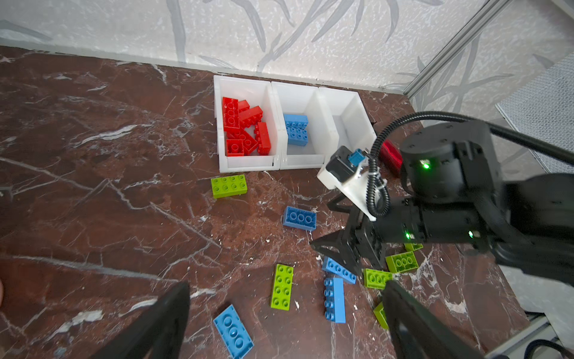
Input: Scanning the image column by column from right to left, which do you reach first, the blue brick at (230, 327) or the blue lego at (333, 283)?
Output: the blue lego
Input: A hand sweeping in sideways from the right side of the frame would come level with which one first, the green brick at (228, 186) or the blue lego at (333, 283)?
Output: the blue lego
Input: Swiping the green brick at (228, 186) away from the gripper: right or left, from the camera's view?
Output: left
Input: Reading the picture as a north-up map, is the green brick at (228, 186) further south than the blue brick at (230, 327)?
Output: no
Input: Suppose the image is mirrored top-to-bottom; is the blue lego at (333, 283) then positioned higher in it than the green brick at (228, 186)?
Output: yes
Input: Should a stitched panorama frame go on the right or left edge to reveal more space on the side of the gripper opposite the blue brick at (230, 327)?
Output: right
